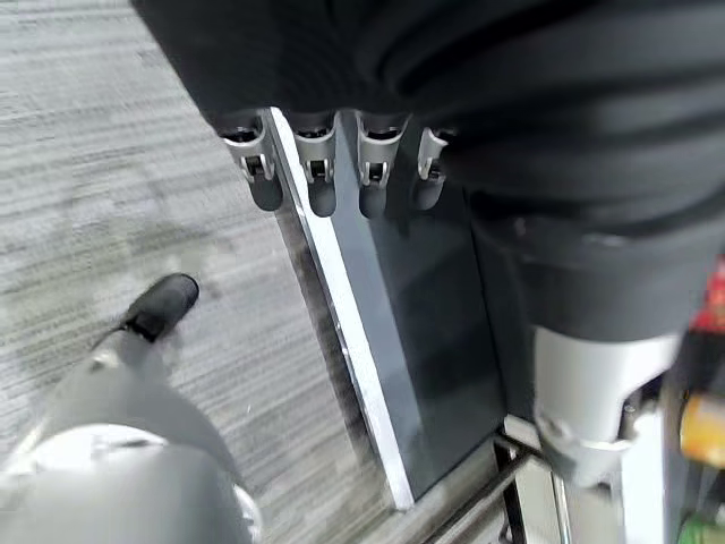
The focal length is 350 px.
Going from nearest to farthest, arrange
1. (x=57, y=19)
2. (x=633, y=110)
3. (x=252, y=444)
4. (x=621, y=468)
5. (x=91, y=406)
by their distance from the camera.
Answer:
(x=633, y=110), (x=91, y=406), (x=621, y=468), (x=57, y=19), (x=252, y=444)

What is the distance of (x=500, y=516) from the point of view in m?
1.03

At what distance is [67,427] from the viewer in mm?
160

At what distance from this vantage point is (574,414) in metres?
0.07

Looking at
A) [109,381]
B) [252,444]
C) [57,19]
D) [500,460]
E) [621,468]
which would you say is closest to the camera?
[109,381]

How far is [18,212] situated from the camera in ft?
1.55

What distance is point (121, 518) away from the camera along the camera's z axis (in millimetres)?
131

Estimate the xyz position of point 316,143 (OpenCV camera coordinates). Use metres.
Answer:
(-0.020, -0.057, 0.135)

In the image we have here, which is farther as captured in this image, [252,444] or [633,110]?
[252,444]

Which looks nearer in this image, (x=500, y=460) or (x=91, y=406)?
(x=91, y=406)

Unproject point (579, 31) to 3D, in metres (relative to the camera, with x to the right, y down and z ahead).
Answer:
(0.022, -0.028, 0.037)

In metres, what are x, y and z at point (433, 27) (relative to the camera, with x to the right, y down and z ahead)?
(0.008, -0.034, 0.046)

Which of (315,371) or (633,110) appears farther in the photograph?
(315,371)

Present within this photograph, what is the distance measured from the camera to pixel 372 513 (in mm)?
784

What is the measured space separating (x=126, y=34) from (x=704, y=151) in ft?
2.25

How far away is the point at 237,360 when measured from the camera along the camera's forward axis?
61.7 centimetres

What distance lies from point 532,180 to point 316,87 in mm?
46

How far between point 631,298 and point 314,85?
0.07m

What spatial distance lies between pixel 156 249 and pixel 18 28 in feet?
1.06

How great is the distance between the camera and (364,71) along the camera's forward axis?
2.41 inches

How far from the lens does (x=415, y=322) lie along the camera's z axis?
2.148 feet

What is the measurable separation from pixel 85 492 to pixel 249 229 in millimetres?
501

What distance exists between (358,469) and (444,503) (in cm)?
28.8
